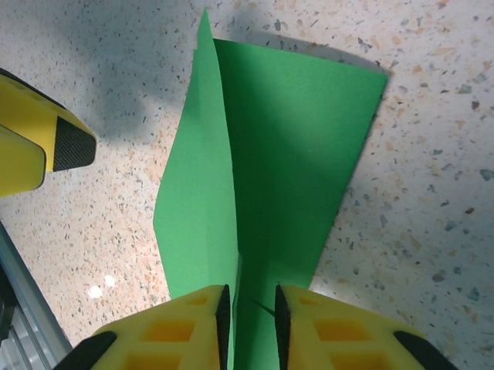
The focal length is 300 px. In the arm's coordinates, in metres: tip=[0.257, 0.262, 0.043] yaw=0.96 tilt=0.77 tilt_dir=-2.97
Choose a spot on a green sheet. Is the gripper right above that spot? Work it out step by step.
Green sheet: pixel (283, 117)
Spot straight below the gripper: (299, 278)
Error right in the picture ≈ -0.004 m
Error up in the picture ≈ 0.065 m
Picture right, in the arm's axes = (cos(yaw), sin(yaw)) = (cos(0.96), sin(0.96)) = (0.574, 0.819)
Picture up, in the arm's axes = (-sin(yaw), cos(yaw)) = (-0.819, 0.574)
Move = error right × picture right + error up × picture up = -0.004 × (0.574, 0.819) + 0.065 × (-0.819, 0.574) = (-0.056, 0.034) m
Target = tip + move = (0.257, 0.262) + (-0.056, 0.034) = (0.201, 0.296) m
Distance to move = √((-0.056)² + 0.034²) = 0.066 m
Lined up (within 0.02 m)? 0.066 ≥ 0.02, so no
